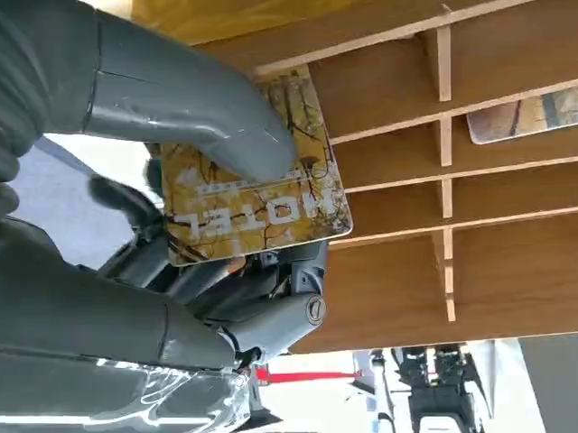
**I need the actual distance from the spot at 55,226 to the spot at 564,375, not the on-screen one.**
Around 255.6 cm.

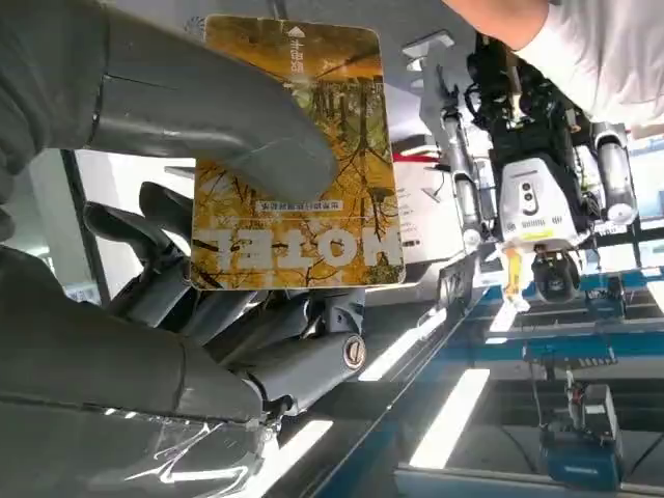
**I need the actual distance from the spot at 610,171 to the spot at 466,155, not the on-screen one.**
Around 57.1 cm.

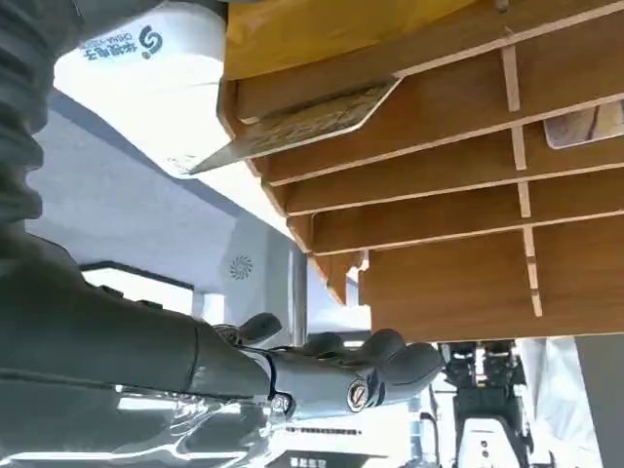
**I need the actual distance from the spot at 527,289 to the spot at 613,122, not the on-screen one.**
Around 11.2 cm.

